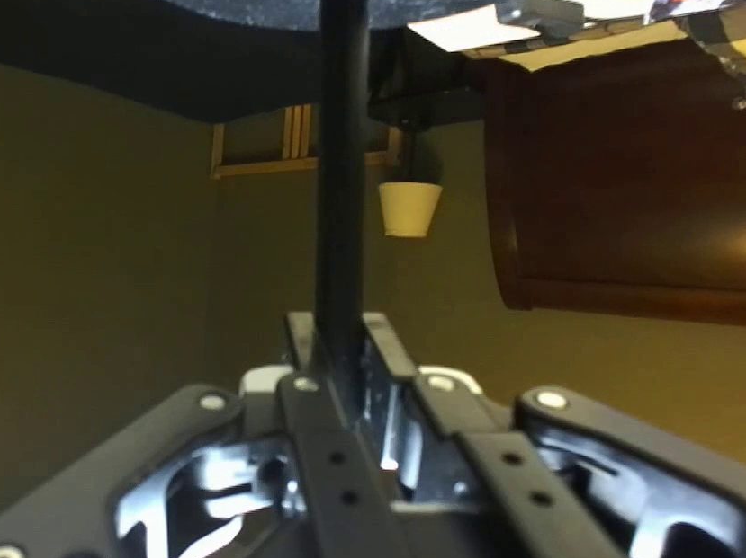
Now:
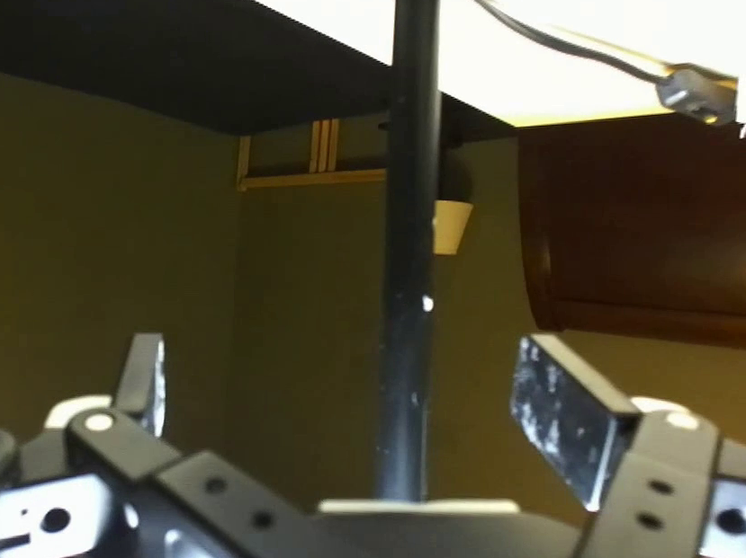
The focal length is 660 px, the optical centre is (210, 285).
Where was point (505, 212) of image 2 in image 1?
[473, 194]
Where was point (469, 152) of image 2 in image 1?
[437, 135]
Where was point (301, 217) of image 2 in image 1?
[274, 204]
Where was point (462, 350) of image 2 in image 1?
[433, 332]
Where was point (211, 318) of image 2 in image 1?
[187, 306]
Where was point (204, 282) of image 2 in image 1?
[179, 270]
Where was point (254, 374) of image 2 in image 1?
[229, 361]
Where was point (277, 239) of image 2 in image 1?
[251, 226]
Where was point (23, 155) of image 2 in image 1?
out of view
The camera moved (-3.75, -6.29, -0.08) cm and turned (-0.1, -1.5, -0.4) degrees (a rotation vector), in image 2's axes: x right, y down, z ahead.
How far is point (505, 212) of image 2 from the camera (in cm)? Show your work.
Match in image 1: (473, 194)
Lens distortion: small
With the camera's turn undone = (473, 194) rotated by (0.1, 1.5, 0.4) degrees = (494, 194)
Shift in y = 194 - 212 = -18 px
Pixels from centre = 194 - 285 = -91 px
Depth = (focal length * move down - pixels from centre * move ahead) / shift = (660 * (-6.29) - (-91) * (-0.08)) / (-18) = (-4151.4 - 7.28) / (-18) = -4158.68 / (-18) = 231.0 cm
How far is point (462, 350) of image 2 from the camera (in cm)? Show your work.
Match in image 1: (433, 332)
Lens distortion: small
With the camera's turn undone = (433, 332) rotated by (0.1, 1.5, 0.4) degrees = (452, 333)
Shift in y = 333 - 350 = -17 px
Pixels from centre = 333 - 285 = 48 px
Depth = (focal length * move down - pixels from centre * move ahead) / shift = (660 * (-6.29) - 48 * (-0.08)) / (-17) = (-4151.4 - (-3.84)) / (-17) = -4147.56 / (-17) = 244.0 cm
